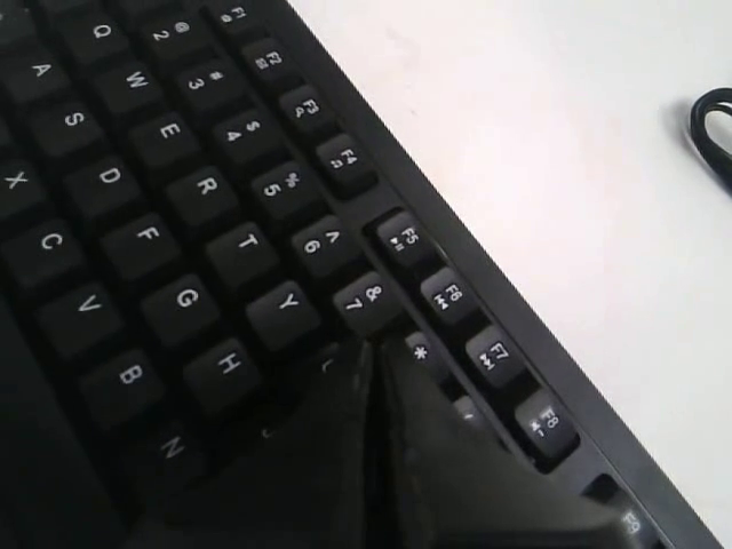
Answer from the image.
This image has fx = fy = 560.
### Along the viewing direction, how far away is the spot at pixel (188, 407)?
Approx. 12.7 centimeters

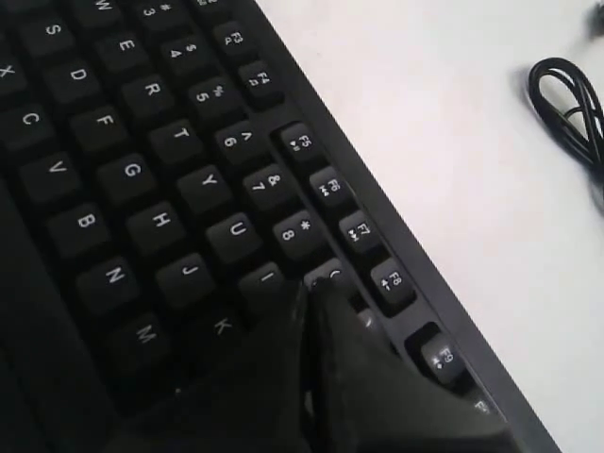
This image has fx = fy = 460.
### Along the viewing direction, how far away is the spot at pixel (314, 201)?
Approx. 16.0 centimeters

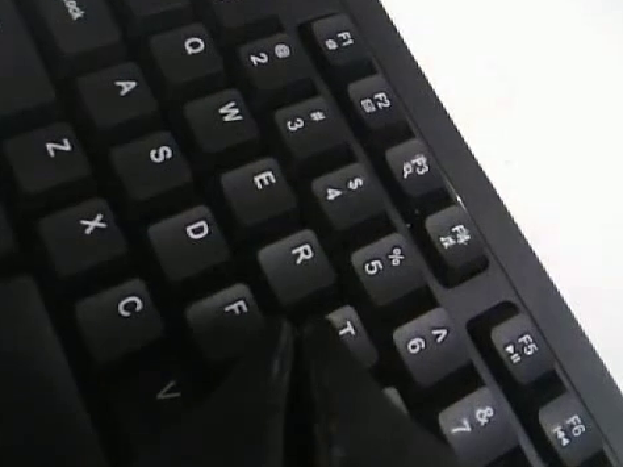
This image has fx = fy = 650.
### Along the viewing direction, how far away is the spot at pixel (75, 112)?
Approx. 14.2 centimeters

